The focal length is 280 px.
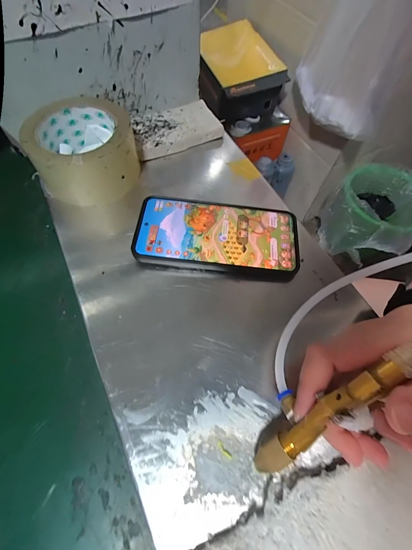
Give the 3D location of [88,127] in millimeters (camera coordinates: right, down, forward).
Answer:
(-136, -171, 319)

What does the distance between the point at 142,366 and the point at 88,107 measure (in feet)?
0.913

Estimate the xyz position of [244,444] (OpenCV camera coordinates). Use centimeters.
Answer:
(2.8, 12.4, 20.4)

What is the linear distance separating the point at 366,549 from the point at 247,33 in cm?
120.7

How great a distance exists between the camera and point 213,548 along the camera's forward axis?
0.171 meters

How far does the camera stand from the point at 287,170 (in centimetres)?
101.3

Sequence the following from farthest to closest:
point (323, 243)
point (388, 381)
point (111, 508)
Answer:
point (323, 243), point (111, 508), point (388, 381)

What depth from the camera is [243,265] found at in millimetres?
262

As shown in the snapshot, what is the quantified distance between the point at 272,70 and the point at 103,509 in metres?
1.085

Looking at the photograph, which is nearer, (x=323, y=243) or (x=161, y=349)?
(x=161, y=349)

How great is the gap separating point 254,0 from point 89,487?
4.211 feet

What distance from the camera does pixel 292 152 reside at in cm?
99.6

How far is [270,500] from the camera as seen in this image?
0.176m

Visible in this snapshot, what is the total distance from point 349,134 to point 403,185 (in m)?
0.369

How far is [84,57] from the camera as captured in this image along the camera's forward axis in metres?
0.283

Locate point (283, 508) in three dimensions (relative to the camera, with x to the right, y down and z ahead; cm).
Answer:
(5.0, 15.0, 17.8)

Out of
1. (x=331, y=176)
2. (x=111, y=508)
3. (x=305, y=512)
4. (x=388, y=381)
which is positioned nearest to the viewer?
(x=388, y=381)

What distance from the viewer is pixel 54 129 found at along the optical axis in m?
0.305

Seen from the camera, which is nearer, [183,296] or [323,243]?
[183,296]

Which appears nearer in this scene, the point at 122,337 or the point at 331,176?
the point at 122,337

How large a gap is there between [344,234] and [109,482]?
968mm

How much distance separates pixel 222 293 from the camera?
26.6 cm

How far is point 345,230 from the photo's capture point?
938 millimetres
